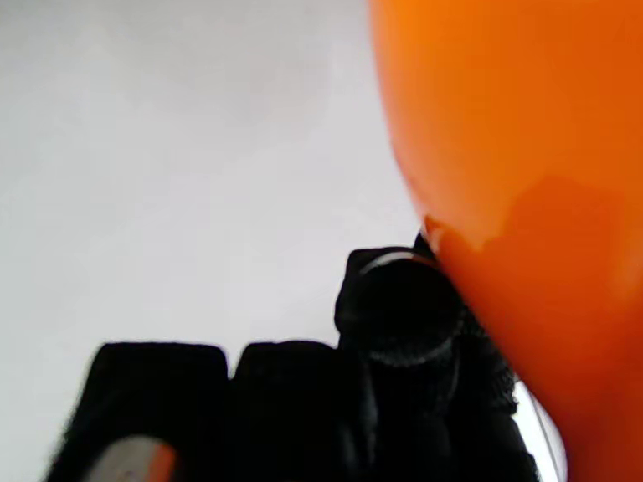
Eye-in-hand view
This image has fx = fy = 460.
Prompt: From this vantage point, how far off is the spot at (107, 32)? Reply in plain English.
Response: Looks like 24.4 centimetres.

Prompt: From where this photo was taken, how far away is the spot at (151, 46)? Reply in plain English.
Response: The spot at (151, 46) sits about 24.9 centimetres away.

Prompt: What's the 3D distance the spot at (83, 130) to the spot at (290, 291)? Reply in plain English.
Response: Looks like 13.6 centimetres.

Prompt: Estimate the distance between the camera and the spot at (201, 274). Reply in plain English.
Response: Looks like 25.2 centimetres.

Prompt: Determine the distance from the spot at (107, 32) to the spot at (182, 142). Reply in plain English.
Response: That's roughly 6.6 centimetres.

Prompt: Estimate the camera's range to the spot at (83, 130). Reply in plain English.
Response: About 23.9 centimetres.

